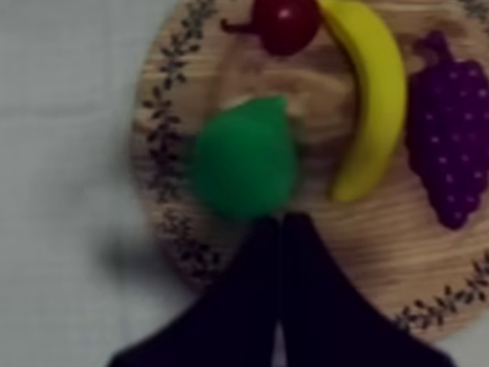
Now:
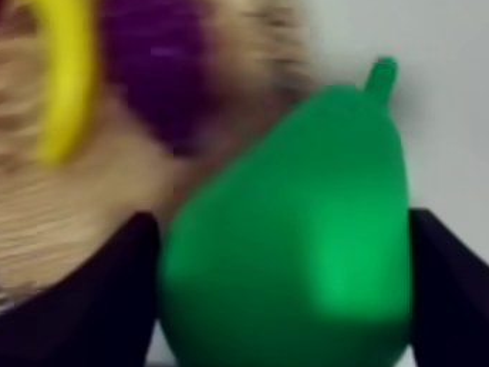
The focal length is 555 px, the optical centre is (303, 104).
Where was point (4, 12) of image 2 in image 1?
[308, 45]
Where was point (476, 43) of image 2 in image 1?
out of view
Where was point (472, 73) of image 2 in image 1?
out of view
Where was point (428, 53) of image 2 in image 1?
out of view
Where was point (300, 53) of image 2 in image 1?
out of view
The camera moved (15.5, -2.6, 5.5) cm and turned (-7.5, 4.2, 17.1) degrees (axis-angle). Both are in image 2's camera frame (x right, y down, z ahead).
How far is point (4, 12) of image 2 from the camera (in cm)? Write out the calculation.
Same point in image 1: (308, 45)
Lens distortion: too large to triangulate
Depth ≈ 32.3 cm
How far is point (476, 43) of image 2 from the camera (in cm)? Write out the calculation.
Same point in image 1: out of view, so can't triangulate
Depth ≈ 37.5 cm
